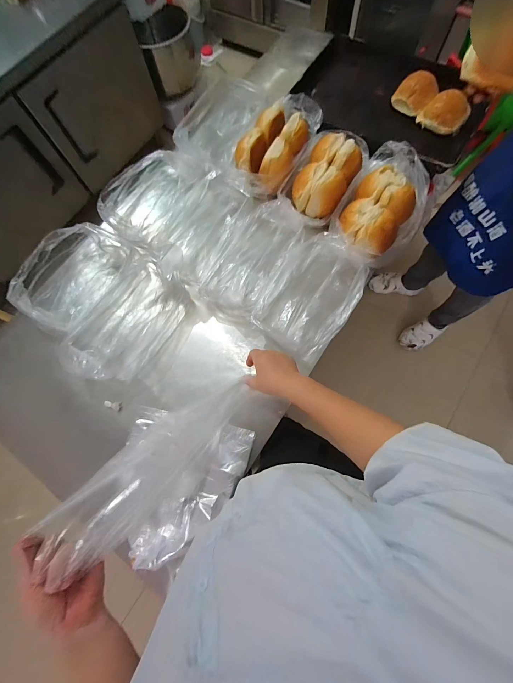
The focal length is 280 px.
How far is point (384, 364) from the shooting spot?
1.552m

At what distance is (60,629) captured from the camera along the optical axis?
1.044 feet

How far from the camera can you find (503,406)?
4.480ft

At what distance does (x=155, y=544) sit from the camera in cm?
56.5

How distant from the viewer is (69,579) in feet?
1.063

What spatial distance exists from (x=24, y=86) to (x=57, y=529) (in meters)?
1.919

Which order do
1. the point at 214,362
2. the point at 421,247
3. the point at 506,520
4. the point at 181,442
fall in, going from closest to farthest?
the point at 506,520, the point at 181,442, the point at 214,362, the point at 421,247

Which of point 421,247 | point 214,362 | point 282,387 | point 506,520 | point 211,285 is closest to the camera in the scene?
point 506,520

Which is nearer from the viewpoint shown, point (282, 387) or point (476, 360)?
point (282, 387)

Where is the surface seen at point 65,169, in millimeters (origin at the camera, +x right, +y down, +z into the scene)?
(-1066, -961, 1558)

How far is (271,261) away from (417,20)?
1.934 meters

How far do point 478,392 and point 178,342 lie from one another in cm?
146.9

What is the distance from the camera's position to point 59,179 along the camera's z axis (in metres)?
1.567

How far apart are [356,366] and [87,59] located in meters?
2.132

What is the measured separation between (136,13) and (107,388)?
7.131 ft

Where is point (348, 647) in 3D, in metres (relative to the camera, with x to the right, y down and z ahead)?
(0.050, 0.165, 0.150)

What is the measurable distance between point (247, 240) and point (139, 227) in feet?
1.113

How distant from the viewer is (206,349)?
74.7 cm

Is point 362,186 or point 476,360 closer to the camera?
point 362,186

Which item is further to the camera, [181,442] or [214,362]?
[214,362]

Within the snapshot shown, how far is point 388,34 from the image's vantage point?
178.3 cm

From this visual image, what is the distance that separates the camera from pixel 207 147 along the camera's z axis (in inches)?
36.70

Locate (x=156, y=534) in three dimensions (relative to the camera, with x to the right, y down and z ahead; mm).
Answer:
(-212, 410, 590)
